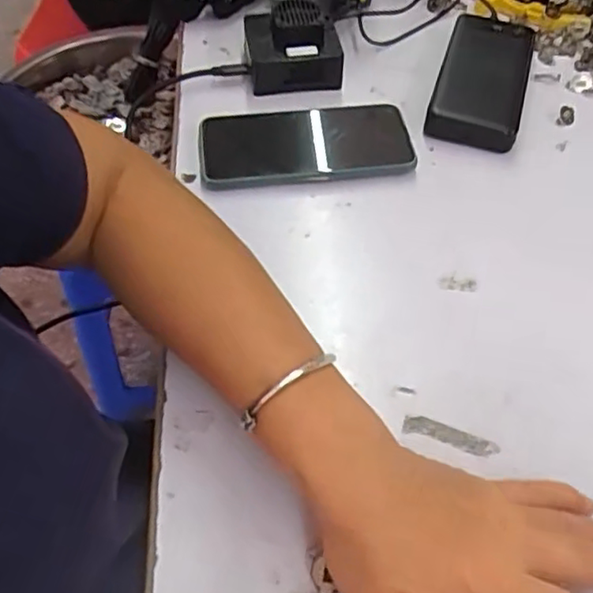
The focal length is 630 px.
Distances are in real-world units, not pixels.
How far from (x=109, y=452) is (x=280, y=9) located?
1.314 feet

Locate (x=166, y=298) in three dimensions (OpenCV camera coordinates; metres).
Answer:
(-0.066, 0.001, 0.322)

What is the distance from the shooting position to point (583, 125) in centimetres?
52.0

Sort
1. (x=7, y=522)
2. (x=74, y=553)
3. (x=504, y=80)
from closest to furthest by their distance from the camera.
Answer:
(x=7, y=522) < (x=74, y=553) < (x=504, y=80)

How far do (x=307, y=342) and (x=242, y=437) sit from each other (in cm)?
7.2

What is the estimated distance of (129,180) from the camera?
0.330 metres

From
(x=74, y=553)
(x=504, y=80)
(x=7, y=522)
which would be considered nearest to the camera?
(x=7, y=522)

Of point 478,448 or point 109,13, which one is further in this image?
point 109,13

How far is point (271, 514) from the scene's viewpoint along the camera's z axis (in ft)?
1.081

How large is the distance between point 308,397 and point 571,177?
314 millimetres

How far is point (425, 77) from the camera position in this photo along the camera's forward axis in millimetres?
549

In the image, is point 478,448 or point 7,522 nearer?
point 7,522

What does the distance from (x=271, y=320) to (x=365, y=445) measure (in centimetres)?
7.8

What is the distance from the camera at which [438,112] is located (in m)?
0.490

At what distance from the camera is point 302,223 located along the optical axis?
0.448m

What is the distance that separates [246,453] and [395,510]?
106 millimetres

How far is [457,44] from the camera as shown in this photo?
0.540 m

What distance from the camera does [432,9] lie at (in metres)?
0.617

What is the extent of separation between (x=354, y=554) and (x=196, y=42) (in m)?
0.481

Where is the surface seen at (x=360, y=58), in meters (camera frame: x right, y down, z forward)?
(0.060, -0.219, 0.575)

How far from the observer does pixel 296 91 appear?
0.530m

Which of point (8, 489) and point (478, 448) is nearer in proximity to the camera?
point (8, 489)

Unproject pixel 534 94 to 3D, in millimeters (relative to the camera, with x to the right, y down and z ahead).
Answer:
(211, -179, 544)
